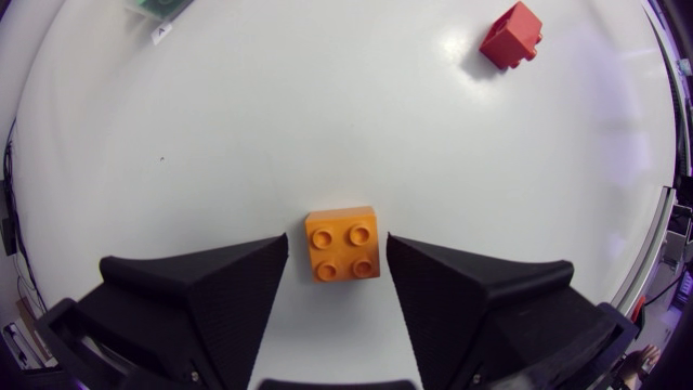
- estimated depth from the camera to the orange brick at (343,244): 10.0 cm
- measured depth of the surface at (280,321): 13.2 cm
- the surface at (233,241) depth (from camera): 12.9 cm
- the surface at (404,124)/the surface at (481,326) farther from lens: the surface at (404,124)
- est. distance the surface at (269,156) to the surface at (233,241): 5.3 cm
